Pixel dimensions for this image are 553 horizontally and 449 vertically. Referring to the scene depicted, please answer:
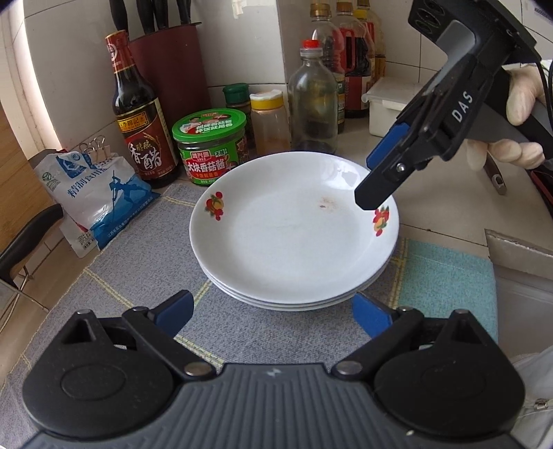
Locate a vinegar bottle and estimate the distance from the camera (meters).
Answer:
[138,113], 0.283 meters

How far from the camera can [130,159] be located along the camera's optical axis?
1.244 ft

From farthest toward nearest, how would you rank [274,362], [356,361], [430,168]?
1. [430,168]
2. [274,362]
3. [356,361]

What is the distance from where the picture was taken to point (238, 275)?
20.7 cm

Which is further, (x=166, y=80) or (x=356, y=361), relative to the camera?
(x=166, y=80)

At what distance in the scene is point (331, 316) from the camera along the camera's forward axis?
0.194 metres

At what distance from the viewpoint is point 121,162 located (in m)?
0.312

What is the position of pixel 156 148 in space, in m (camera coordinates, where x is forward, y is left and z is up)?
(0.325, 0.164, 0.118)

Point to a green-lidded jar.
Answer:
[210, 147]

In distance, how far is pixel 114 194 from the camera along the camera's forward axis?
28.5 cm

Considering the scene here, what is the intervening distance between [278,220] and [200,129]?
0.549 ft

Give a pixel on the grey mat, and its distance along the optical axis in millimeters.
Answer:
(113,269), 253 millimeters

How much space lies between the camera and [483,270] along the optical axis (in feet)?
0.643

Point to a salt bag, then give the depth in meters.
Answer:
(101, 193), 0.275 meters

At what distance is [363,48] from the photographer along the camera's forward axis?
0.396 metres

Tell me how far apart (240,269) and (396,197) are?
0.212m

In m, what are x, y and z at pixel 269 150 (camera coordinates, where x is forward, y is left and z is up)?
(0.380, 0.006, 0.124)

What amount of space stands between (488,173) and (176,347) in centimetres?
47.2

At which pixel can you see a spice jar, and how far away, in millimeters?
(270, 121), 350 millimeters

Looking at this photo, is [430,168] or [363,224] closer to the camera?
[363,224]

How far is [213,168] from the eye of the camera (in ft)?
1.070

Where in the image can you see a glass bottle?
(312,101)

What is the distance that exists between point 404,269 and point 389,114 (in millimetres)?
290
